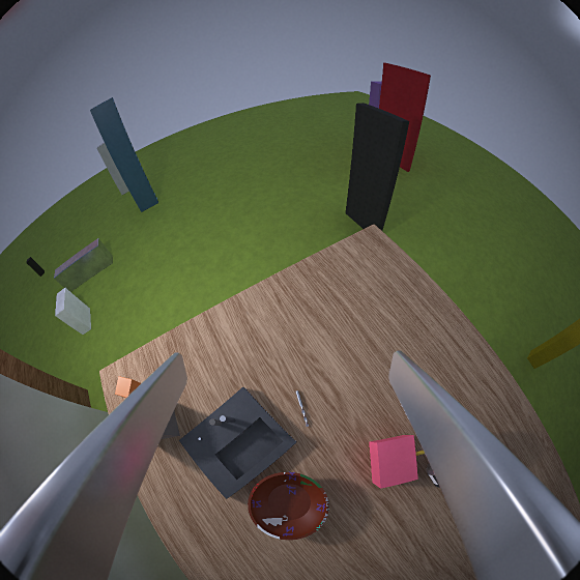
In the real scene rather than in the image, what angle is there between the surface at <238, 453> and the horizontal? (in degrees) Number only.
0
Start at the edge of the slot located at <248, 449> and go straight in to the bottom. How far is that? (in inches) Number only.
0.5
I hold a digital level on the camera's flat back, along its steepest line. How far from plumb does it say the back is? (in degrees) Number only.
57
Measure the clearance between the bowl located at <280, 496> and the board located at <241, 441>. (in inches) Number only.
0.5
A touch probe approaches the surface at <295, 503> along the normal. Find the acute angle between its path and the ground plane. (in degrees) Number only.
90
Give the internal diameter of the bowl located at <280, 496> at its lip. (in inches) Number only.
3.9
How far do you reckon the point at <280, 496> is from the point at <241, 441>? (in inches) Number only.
3.9
